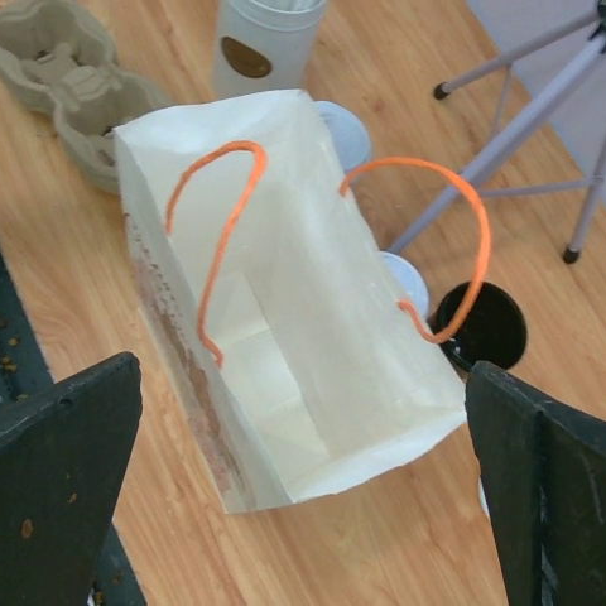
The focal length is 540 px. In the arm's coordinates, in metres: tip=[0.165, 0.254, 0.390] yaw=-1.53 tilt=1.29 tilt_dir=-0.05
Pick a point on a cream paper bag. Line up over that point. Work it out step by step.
Cream paper bag: at (320, 390)
Going straight down, the gripper lands at: (240, 433)
Error right in the image ≈ 0.094 m
Error up in the image ≈ 0.071 m
Image right, in the arm's axes = (cos(yaw), sin(yaw)) = (cos(-1.53), sin(-1.53)) = (0.041, -0.999)
Image up, in the arm's axes = (-sin(yaw), cos(yaw)) = (0.999, 0.041)
Move = error right · image right + error up · image up = 0.094 · (0.041, -0.999) + 0.071 · (0.999, 0.041) = (0.075, -0.091) m
Target = tip + move = (0.165, 0.254) + (0.075, -0.091) = (0.240, 0.163) m
Distance to move = √(0.075² + (-0.091)²) = 0.118 m
Lined up to begin with (within 0.02 m)? 0.118 ≥ 0.02, so no
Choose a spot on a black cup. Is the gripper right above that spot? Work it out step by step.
Black cup: at (491, 335)
Going straight down, the gripper lands at: (240, 433)
Error right in the image ≈ 0.261 m
Error up in the image ≈ 0.130 m
Image right, in the arm's axes = (cos(yaw), sin(yaw)) = (cos(-1.53), sin(-1.53)) = (0.041, -0.999)
Image up, in the arm's axes = (-sin(yaw), cos(yaw)) = (0.999, 0.041)
Move = error right · image right + error up · image up = 0.261 · (0.041, -0.999) + 0.130 · (0.999, 0.041) = (0.141, -0.255) m
Target = tip + move = (0.165, 0.254) + (0.141, -0.255) = (0.306, -0.001) m
Distance to move = √(0.141² + (-0.255)²) = 0.291 m
Lined up (within 0.02 m)? 0.291 ≥ 0.02, so no
